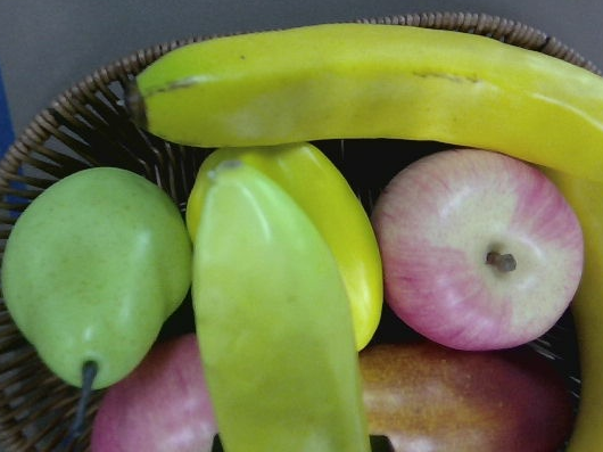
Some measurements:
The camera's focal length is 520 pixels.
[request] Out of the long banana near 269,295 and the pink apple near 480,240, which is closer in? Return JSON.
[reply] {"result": "long banana"}
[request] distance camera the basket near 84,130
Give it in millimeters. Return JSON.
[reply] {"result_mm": 220}
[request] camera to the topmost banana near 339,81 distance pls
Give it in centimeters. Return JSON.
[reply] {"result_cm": 17.8}
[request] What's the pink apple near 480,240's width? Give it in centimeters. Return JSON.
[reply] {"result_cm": 7.6}
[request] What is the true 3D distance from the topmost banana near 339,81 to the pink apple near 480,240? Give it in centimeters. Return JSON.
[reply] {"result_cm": 7.9}
